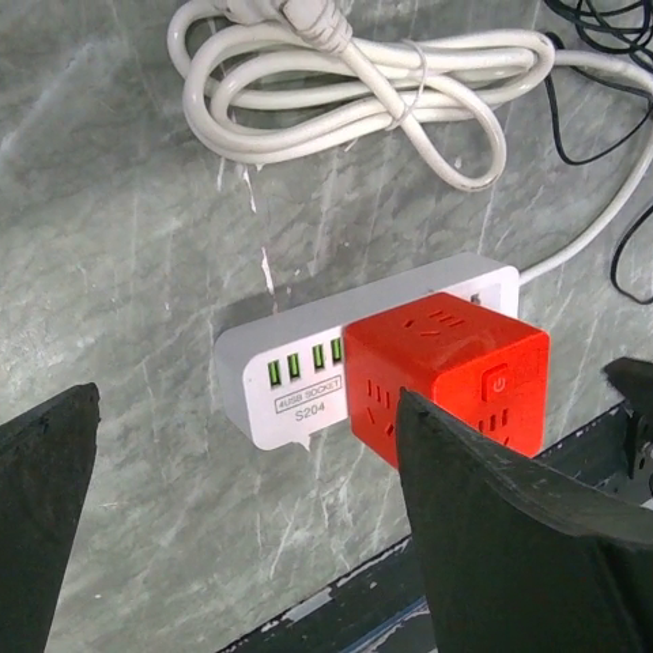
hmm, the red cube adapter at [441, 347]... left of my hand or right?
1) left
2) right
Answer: 2) right
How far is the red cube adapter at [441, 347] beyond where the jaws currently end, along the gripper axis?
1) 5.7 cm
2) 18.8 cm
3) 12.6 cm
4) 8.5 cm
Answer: 1) 5.7 cm
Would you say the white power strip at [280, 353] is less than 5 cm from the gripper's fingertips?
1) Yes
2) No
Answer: 2) No
